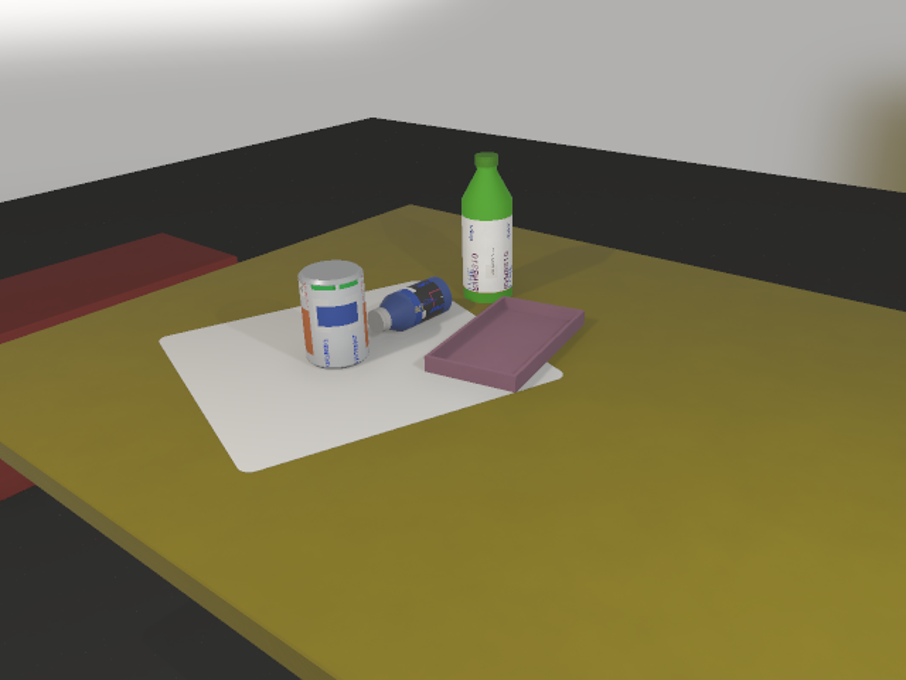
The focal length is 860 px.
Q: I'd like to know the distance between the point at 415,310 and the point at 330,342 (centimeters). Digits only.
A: 13.6
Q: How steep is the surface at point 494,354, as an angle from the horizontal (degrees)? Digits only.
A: 0
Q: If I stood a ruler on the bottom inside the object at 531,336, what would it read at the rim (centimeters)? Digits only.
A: 1.5
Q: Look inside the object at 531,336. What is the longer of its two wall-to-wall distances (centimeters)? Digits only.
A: 19.3
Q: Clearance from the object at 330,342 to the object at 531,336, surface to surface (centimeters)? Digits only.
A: 7.6
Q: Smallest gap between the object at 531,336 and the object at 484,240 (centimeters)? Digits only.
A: 2.5
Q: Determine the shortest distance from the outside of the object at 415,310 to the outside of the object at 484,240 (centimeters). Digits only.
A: 5.6
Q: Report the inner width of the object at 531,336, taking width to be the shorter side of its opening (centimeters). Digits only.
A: 10.6
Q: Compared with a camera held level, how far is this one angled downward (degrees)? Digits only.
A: 25
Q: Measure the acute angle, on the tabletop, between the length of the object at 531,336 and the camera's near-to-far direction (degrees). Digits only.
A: 30
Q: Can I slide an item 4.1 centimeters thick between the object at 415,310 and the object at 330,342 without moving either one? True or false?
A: False.
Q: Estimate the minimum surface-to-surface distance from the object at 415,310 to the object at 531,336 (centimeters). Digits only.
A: 4.9
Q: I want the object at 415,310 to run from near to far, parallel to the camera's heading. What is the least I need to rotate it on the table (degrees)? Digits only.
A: 43
